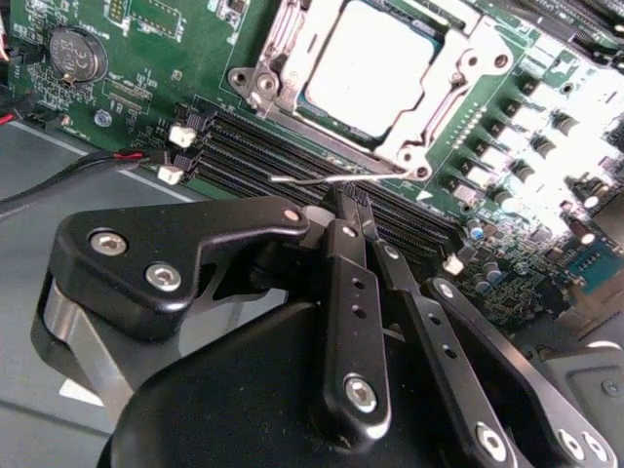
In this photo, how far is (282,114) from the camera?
172 mm

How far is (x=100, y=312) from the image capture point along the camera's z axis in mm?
70

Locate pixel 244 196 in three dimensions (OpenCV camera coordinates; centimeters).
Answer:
(-3.4, -1.8, 19.6)

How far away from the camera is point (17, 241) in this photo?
0.134 m

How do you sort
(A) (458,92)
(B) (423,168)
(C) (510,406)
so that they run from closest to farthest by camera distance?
(C) (510,406)
(A) (458,92)
(B) (423,168)

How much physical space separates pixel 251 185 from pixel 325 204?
0.188 ft

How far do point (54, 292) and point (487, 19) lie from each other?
0.548ft

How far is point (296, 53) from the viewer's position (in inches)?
6.06

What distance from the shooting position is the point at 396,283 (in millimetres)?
110

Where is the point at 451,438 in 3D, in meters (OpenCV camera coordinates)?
(0.024, 0.035, 0.065)

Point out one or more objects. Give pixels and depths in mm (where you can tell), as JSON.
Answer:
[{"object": "thin wire locking lever", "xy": [339, 178]}, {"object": "cpu cover", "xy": [460, 76], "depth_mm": 158}, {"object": "green board", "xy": [156, 58], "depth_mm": 166}]

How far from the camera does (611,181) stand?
0.598 ft

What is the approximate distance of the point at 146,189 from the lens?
0.188 metres

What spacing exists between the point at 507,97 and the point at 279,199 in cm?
11.5

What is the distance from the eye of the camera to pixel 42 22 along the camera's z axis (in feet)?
0.528

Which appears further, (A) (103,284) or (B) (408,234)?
(B) (408,234)

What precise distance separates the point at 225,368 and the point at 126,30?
6.18 inches

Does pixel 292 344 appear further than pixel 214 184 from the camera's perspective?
No
